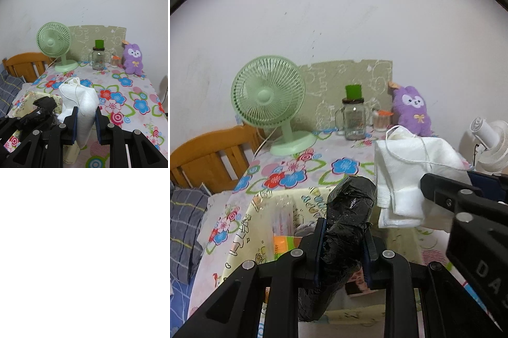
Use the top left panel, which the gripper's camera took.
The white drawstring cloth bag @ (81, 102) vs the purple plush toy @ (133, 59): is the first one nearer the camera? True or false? true
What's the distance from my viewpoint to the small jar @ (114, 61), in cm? 54.8 cm
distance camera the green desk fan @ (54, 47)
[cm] 42.1 cm
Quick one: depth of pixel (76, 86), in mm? 122 mm
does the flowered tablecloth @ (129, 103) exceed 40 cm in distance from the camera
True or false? false
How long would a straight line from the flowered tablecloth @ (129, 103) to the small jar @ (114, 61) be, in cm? 32.8 cm
